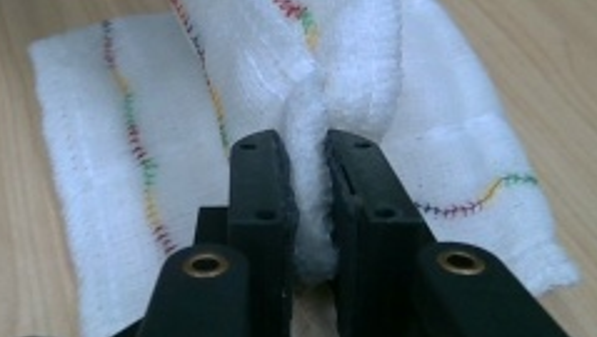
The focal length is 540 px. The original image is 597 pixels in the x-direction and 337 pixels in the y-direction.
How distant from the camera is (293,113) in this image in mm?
98

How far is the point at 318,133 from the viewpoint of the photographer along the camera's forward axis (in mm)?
97

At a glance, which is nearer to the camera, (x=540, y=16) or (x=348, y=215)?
(x=348, y=215)

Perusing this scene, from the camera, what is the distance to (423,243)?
0.075 meters

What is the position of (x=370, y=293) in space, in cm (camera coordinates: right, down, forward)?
(1.0, 1.7, 7.6)

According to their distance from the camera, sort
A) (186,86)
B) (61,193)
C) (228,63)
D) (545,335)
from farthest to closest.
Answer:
(186,86) > (61,193) > (228,63) > (545,335)

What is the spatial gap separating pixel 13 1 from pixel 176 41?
2.71 inches

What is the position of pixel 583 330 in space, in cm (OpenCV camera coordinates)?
(8.3, 4.8, 16.9)

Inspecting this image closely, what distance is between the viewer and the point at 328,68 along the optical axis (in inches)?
4.24

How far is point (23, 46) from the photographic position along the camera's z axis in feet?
0.630

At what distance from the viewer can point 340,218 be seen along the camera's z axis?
84 mm

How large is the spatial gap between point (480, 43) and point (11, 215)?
18.8 centimetres

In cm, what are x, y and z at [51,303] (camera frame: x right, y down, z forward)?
(-6.9, 3.8, 14.8)

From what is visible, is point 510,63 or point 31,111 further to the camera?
point 510,63

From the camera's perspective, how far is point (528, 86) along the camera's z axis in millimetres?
218

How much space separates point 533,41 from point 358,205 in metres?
0.188

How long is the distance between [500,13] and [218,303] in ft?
0.718

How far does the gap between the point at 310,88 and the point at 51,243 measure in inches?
4.03

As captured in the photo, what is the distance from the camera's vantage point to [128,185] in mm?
168

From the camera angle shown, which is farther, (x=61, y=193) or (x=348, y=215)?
(x=61, y=193)

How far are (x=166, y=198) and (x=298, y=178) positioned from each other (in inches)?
3.29

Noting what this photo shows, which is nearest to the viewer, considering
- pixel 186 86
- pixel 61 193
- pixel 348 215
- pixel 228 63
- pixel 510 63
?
pixel 348 215

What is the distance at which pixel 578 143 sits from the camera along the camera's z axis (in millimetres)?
206
